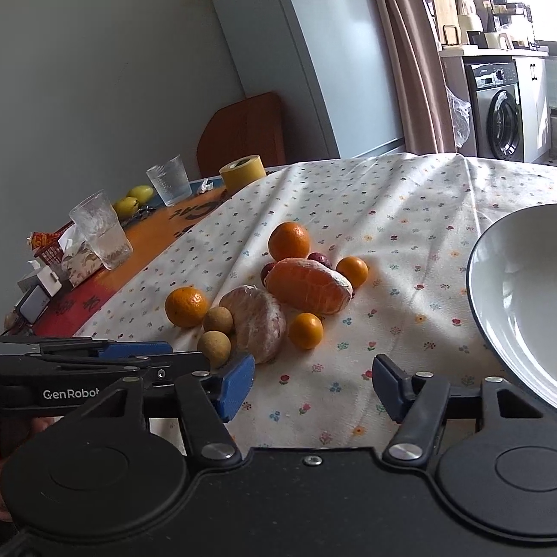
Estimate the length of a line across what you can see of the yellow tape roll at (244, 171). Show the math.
True span ≈ 7.8 cm
Edge pixels: (223, 182), (262, 163)
Span in the image = √((262 - 223)² + (182 - 163)²) = 43 px
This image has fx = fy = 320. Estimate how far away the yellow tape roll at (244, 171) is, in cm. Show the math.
Depth = focal length × true span / span in the image = 320 × 7.8 / 43 = 58.0 cm
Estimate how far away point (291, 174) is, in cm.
51.3
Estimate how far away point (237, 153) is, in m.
1.113
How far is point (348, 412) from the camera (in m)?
0.174
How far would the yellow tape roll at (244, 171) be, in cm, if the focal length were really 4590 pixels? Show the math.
Depth = focal length × true span / span in the image = 4590 × 7.8 / 43 = 832.6 cm
